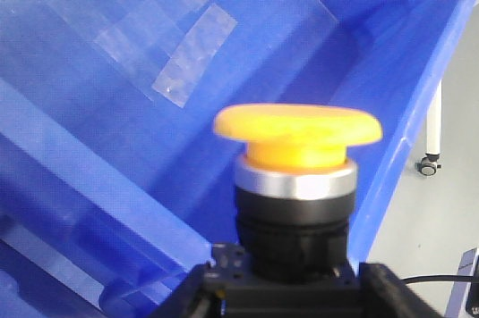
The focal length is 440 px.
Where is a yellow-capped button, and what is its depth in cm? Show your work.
Position in the image: (289, 138)
Endpoints: (226, 137), (380, 137)
Apparent size = 380 - 226 = 154 px
Real size ≈ 3.6 cm
Depth = focal length · real size / apparent size = 440 · 3.6 / 154 = 10.3 cm
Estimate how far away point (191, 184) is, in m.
0.36
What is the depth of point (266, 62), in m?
0.45
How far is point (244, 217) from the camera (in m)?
0.11
